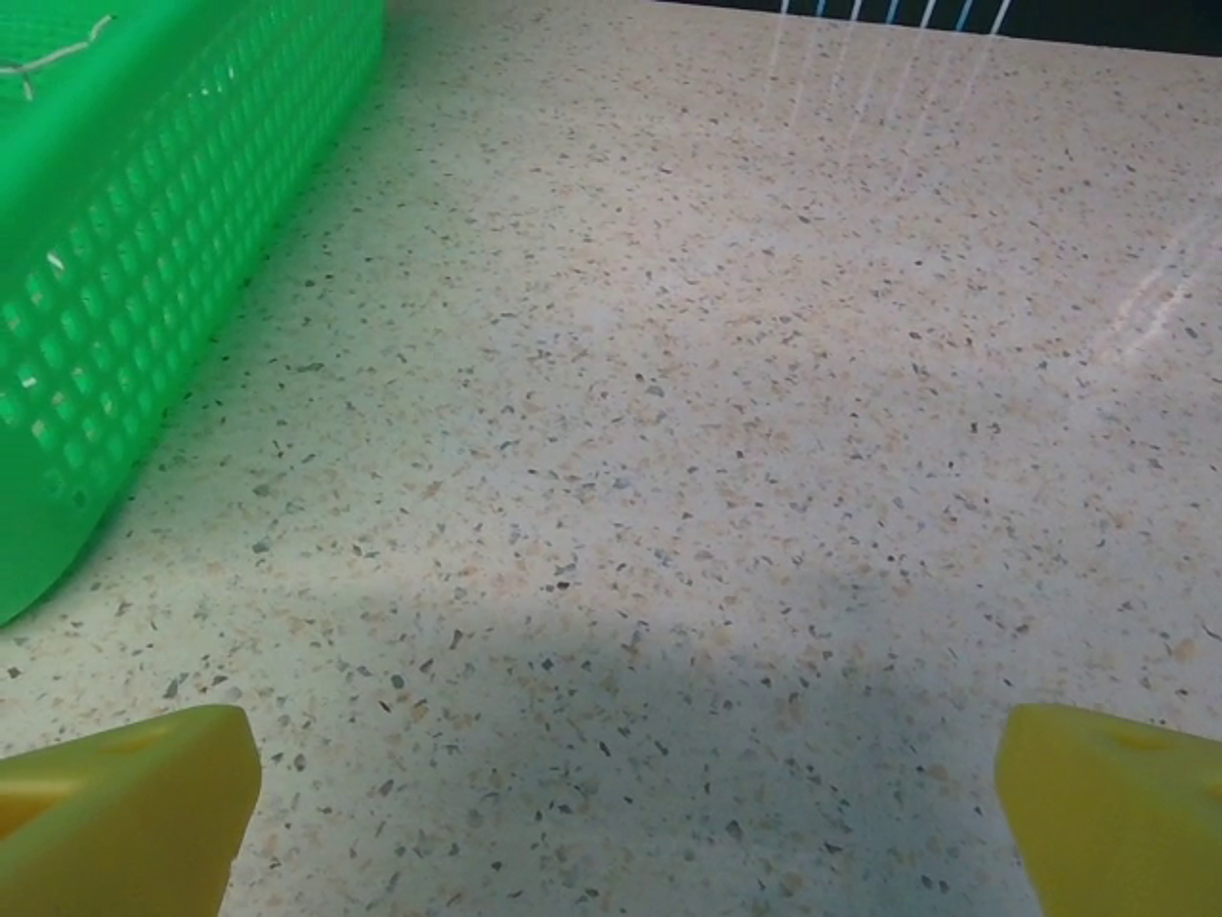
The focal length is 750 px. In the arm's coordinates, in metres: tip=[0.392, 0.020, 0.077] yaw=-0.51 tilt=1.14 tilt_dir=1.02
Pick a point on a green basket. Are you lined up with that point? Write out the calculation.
Green basket: pixel (159, 148)
Spot straight below the gripper: (599, 859)
Gap right in the picture: about -0.107 m
Gap up in the picture: about 0.136 m
Picture right, in the arm's axes = (cos(yaw), sin(yaw)) = (cos(-0.51), sin(-0.51)) = (0.873, -0.488)
Picture up, in the arm's axes = (-sin(yaw), cos(yaw)) = (0.488, 0.873)
Move = gap right * picture right + gap up * picture up = -0.107 * (0.873, -0.488) + 0.136 * (0.488, 0.873) = (-0.027, 0.171) m
Goal = tip + move = (0.392, 0.020) + (-0.027, 0.171) = (0.365, 0.191) m
Length of the move = sqrt((-0.027)^2 + 0.171^2) = 0.173 m
Lined up (within 0.02 m)? 0.173 >= 0.02, so no
